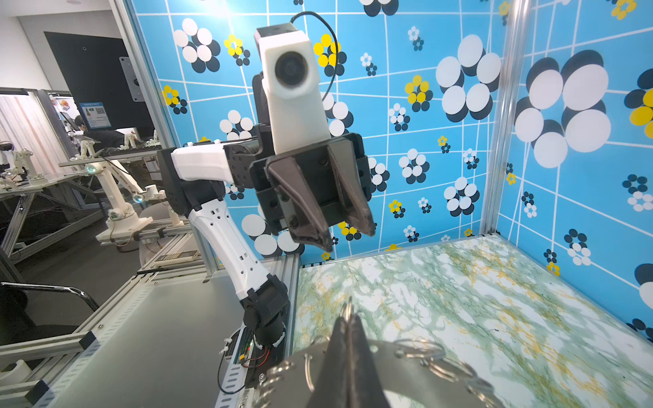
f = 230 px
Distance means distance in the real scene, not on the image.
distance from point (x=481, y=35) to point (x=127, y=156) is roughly 45.8 inches
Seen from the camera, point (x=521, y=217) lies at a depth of 29.7 inches.
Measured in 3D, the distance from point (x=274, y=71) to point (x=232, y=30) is 22.7 inches.
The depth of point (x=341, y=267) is 29.0 inches.
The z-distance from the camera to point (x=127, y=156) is 30.0 inches.
